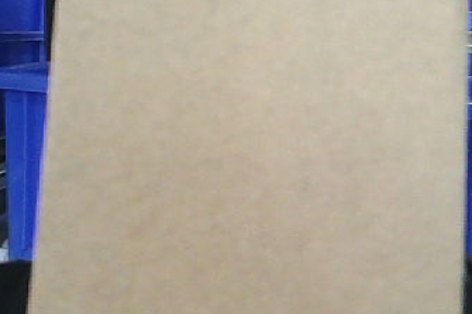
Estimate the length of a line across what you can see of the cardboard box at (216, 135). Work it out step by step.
Real span ≈ 4.8 cm
Edges: (47, 133), (465, 139)
Span in the image = sqrt((465 - 47)^2 + (139 - 133)^2) = 418 px
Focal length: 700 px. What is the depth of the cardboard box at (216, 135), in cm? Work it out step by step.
Distance = focal length * real span / span in the image = 700 * 4.8 / 418 = 8.0 cm
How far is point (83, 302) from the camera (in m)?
0.082
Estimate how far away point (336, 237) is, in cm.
7.9
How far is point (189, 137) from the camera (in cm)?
8.1
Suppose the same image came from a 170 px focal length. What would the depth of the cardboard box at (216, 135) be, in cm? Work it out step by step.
Distance = focal length * real span / span in the image = 170 * 4.8 / 418 = 2.0 cm
